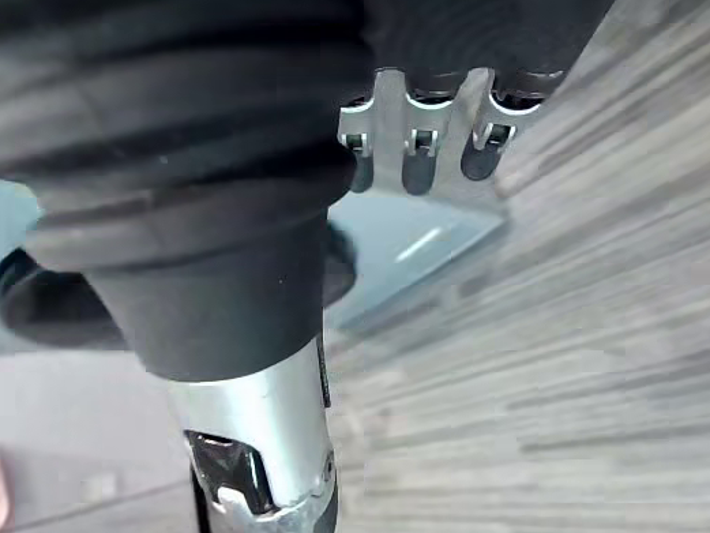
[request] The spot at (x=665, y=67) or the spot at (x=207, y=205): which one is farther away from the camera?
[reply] The spot at (x=665, y=67)
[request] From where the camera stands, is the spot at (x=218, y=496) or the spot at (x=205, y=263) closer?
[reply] The spot at (x=205, y=263)
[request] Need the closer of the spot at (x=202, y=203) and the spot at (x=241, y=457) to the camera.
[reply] The spot at (x=202, y=203)
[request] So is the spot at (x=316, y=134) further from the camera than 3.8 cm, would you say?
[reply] Yes
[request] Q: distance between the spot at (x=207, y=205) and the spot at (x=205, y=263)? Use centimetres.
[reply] About 1.1 cm
